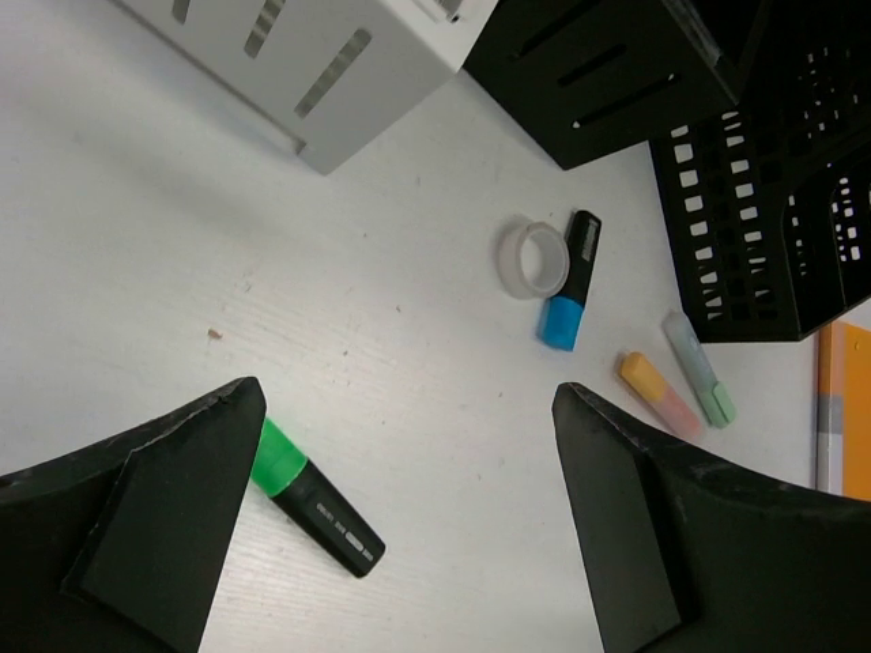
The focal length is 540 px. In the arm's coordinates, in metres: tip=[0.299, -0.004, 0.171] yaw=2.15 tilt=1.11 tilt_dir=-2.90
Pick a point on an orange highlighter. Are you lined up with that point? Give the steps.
Orange highlighter: pixel (640, 373)
Spot straight below the gripper: (256, 392)
Gap right in the image ≈ 0.283 m
Gap up in the image ≈ 0.014 m
Image right, in the arm's axes = (cos(yaw), sin(yaw)) = (cos(2.15), sin(2.15)) = (-0.547, 0.837)
Image up, in the arm's axes = (-sin(yaw), cos(yaw)) = (-0.837, -0.547)
Move = gap right * image right + gap up * image up = 0.283 * (-0.547, 0.837) + 0.014 * (-0.837, -0.547) = (-0.167, 0.229) m
New position = tip + move = (0.299, -0.004) + (-0.167, 0.229) = (0.132, 0.225) m
Distance to move = sqrt((-0.167)^2 + 0.229^2) = 0.283 m
Lined up (within 0.02 m)? 0.283 >= 0.02, so no
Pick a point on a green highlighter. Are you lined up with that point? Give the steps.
Green highlighter: pixel (286, 475)
Spot straight below the gripper: (256, 392)
Gap right in the image ≈ 0.012 m
Gap up in the image ≈ -0.041 m
Image right, in the arm's axes = (cos(yaw), sin(yaw)) = (cos(2.15), sin(2.15)) = (-0.547, 0.837)
Image up, in the arm's axes = (-sin(yaw), cos(yaw)) = (-0.837, -0.547)
Move = gap right * image right + gap up * image up = 0.012 * (-0.547, 0.837) + (-0.041) * (-0.837, -0.547) = (0.028, 0.032) m
New position = tip + move = (0.299, -0.004) + (0.028, 0.032) = (0.327, 0.028) m
Distance to move = sqrt(0.028^2 + 0.032^2) = 0.043 m
Lined up (within 0.02 m)? 0.043 >= 0.02, so no
